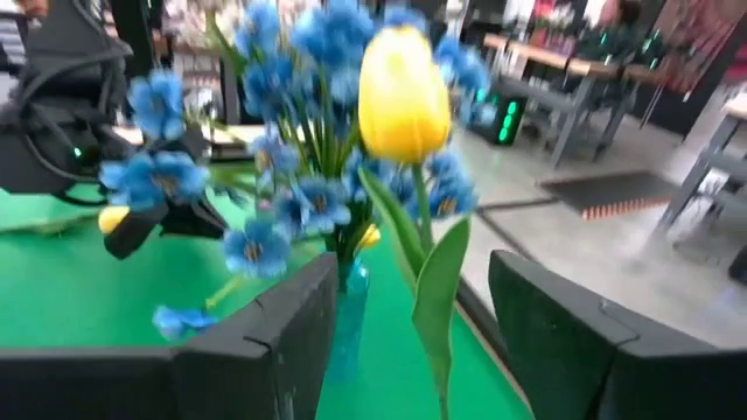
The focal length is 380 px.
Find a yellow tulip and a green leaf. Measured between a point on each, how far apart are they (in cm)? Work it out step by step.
Yellow tulip: pixel (403, 95), depth ~ 13.4 cm
Green leaf: pixel (439, 273), depth ~ 14.8 cm
Difference in the image plane ~ 6.7 cm
Depth difference = 14.8 - 13.4 = 1.4 cm
Distance = sqrt(difference in the image plane**2 + depth difference**2) = sqrt(6.7**2 + 1.4**2) = 6.8 cm
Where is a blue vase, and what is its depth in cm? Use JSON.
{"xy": [351, 296], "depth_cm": 33.1}
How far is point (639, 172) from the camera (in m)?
3.269
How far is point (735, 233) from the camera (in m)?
2.515
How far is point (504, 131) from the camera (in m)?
3.350
